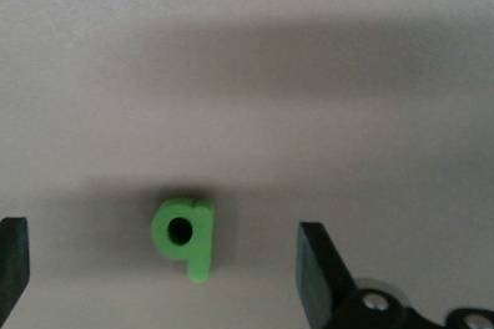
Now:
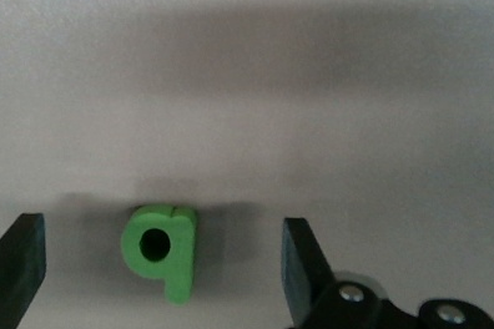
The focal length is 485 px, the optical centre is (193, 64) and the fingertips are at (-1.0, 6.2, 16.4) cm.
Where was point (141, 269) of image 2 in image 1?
[168, 252]
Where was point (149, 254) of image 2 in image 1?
[174, 239]
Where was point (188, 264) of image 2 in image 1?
[209, 247]
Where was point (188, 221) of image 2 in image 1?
[208, 210]
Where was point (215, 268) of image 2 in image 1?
[230, 250]
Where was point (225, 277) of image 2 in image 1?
[239, 257]
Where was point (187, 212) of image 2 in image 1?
[207, 203]
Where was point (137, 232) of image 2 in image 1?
[164, 220]
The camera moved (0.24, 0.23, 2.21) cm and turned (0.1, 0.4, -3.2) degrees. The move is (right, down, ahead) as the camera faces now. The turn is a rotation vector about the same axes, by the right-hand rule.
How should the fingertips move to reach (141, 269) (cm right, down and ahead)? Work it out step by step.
In image 1: (168, 252)
Lens distortion: small
Without the rotation = (168, 252) rotated by (-0.1, -0.4, 3.2) degrees = (154, 251)
Shift in y = 251 - 269 = -18 px
Pixels from centre = 251 - 64 = 187 px
Depth = (focal length * move down - pixels from centre * move ahead) / shift = (485 * 0.23 - 187 * 2.21) / (-18) = (111.55 - 413.27) / (-18) = -301.72 / (-18) = 16.8 cm
Right of the camera = (x - centre x) * depth / focal length = (141 - 193) * 16.8 / 485 = -1.8 cm
Down from the camera = (y - centre y) * depth / focal length = (269 - 64) * 16.8 / 485 = 7.1 cm
From the fingertips = (right, down, depth) - fingertips = (-1.8, 7.1, 16.8) - (-1.0, 6.2, 16.4) = (-0.8, 0.9, 0.4) cm
If I closed now, would that point be between the fingertips? yes
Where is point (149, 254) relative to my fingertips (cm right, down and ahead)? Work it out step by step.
In image 1: (174, 239)
Lens distortion: small, but the point shifts too little to triangulate reliably
Depth ≈ 16.5 cm
Right of the camera = (x - centre x) * depth / focal length = (149 - 193) * 16.5 / 485 = -1.5 cm
Down from the camera = (y - centre y) * depth / focal length = (254 - 64) * 16.5 / 485 = 6.5 cm
From the fingertips = (right, down, depth) - fingertips = (-1.5, 6.5, 16.5) - (-1.0, 6.2, 16.4) = (-0.5, 0.3, 0.1) cm
If I closed now, would that point be between the fingertips? yes
